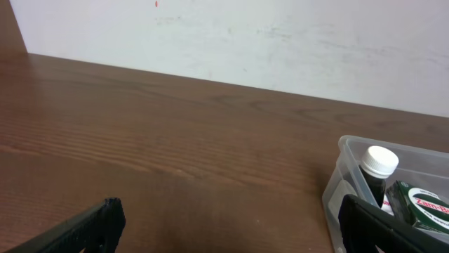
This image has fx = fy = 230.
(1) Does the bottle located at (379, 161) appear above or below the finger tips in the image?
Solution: above
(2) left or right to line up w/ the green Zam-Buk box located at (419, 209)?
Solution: right
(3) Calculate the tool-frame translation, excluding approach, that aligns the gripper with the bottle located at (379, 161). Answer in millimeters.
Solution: 155 millimeters right, 60 millimeters down
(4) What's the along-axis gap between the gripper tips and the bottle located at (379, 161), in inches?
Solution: 4.7 inches
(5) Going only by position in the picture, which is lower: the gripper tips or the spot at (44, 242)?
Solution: the spot at (44, 242)
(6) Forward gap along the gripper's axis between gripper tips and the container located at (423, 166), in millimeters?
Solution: 168 millimeters
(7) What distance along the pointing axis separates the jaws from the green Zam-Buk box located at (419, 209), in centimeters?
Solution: 10.8 centimeters
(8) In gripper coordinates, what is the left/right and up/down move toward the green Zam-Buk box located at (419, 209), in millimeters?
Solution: 208 millimeters right, 114 millimeters down
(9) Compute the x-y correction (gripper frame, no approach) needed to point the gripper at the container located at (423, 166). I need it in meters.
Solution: 0.253 meters right, 0.100 meters down
